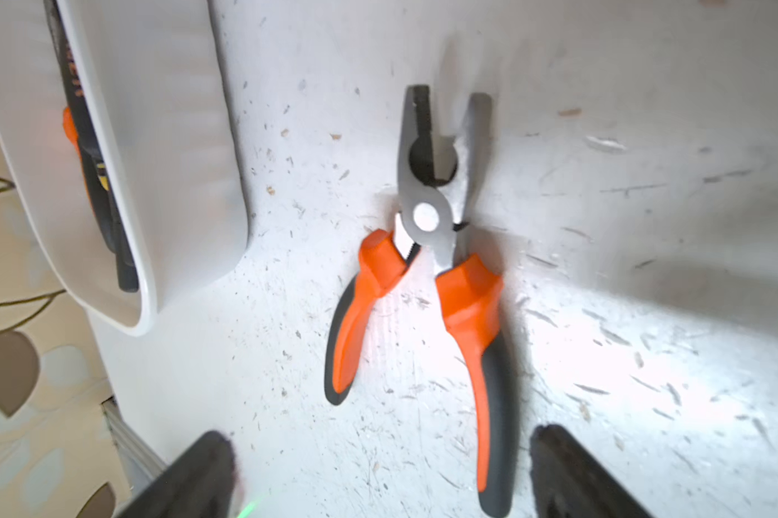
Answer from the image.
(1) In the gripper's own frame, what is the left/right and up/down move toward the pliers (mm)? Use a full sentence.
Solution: You point straight at the pliers after moving 18 mm to the right and 44 mm up.
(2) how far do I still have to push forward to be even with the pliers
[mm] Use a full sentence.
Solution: The fingertips would draw level with the pliers after a forward move of 53 mm.
